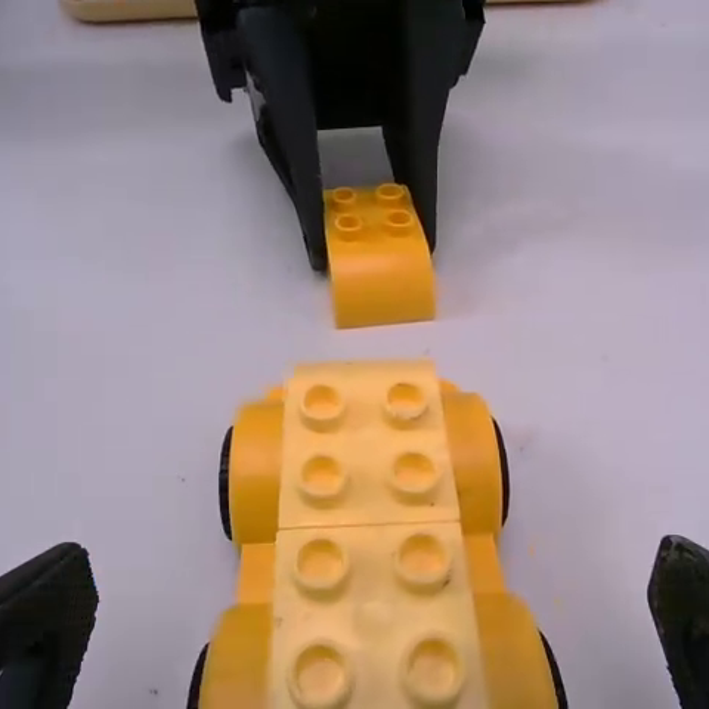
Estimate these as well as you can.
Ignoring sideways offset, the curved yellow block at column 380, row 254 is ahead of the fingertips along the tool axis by 4 in.
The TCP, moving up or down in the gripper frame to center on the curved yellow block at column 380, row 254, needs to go 1 in up.
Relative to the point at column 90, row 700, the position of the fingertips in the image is higher.
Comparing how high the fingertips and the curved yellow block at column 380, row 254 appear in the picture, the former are lower.
